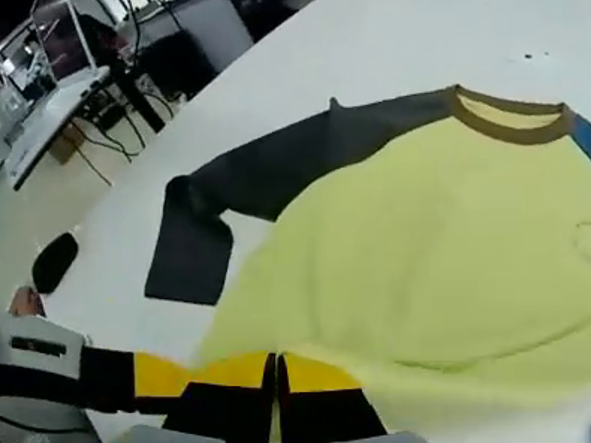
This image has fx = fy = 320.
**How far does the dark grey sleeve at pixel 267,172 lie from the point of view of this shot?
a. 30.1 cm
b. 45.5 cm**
a. 30.1 cm

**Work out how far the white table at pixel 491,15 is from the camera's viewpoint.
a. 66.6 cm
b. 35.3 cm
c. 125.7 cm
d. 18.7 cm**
b. 35.3 cm

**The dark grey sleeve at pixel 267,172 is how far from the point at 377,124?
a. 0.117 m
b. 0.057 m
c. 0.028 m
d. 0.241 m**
a. 0.117 m

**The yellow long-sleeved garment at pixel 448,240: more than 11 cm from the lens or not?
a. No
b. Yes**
b. Yes

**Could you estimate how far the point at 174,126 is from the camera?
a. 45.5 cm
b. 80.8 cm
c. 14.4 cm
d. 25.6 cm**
a. 45.5 cm

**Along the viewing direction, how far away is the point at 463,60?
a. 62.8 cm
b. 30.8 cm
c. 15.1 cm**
b. 30.8 cm

